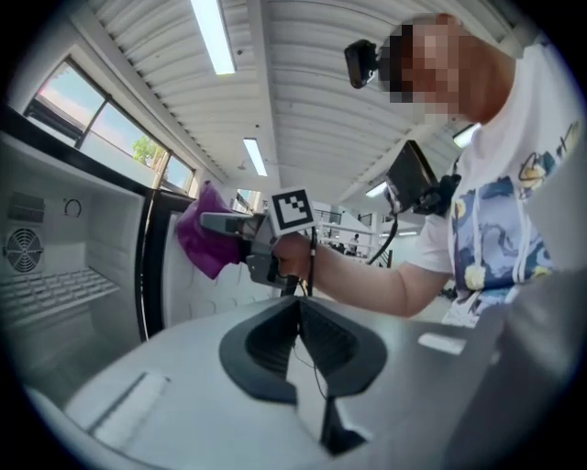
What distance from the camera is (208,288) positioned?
0.26 metres

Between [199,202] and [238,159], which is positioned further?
[238,159]

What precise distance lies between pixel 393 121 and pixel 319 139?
107.0 cm

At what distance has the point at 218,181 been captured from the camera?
351.0cm

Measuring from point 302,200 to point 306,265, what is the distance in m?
0.10

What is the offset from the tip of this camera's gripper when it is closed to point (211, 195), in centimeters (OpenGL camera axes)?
(-14.3, 10.9, -9.1)

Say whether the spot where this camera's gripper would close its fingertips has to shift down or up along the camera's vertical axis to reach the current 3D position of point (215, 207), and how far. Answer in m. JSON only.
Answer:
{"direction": "up", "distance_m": 0.089}

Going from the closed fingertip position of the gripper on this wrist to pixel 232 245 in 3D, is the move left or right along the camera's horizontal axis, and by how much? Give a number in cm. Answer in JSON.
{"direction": "left", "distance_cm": 11.1}

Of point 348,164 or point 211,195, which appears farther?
point 348,164

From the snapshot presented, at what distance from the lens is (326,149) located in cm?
209.9

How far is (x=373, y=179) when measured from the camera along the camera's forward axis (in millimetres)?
2492

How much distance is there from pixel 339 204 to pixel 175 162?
4211 millimetres

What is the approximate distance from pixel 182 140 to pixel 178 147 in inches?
6.99

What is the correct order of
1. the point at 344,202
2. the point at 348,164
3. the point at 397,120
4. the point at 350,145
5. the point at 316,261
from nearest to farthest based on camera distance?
the point at 316,261, the point at 397,120, the point at 350,145, the point at 348,164, the point at 344,202

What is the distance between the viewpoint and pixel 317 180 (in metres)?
3.27

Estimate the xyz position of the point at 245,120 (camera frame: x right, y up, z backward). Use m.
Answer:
(-0.739, 1.635, -1.680)

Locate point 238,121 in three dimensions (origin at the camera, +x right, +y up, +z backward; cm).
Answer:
(-86.8, 165.7, -170.1)

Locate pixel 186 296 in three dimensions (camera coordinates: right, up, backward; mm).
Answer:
(-219, -134, -222)

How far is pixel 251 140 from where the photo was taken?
5.462ft

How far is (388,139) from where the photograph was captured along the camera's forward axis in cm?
152.9

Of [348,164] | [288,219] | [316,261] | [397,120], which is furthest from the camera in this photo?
[348,164]

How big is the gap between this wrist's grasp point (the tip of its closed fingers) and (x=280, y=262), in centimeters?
10.7

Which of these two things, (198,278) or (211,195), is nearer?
(211,195)

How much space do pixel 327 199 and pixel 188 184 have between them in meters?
3.69

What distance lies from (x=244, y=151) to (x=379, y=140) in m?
2.45

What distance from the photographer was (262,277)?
19.9 centimetres

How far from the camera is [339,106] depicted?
1.26 metres
